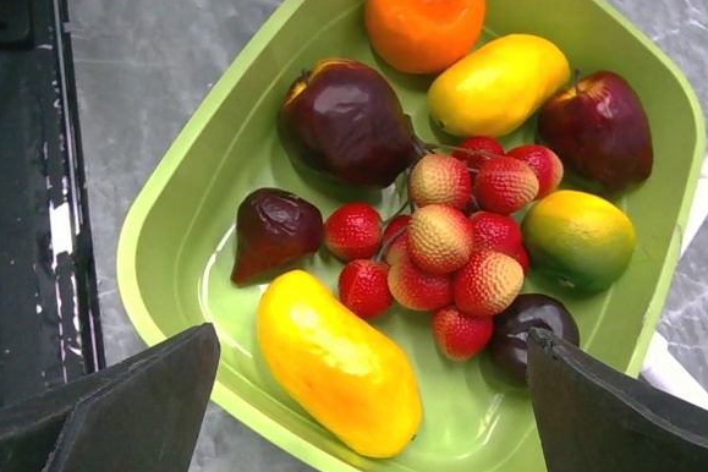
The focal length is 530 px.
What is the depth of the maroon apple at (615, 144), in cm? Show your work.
Real span ≈ 8.9 cm
Endpoints: (562, 89), (647, 177)
Apparent span = √((647 − 562)² + (177 − 89)²) = 122 px
Depth = focal length × real span / apparent span = 530 × 8.9 / 122 = 38.7 cm
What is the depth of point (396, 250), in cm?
32.4
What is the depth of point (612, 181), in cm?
38.2
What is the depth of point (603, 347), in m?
0.338
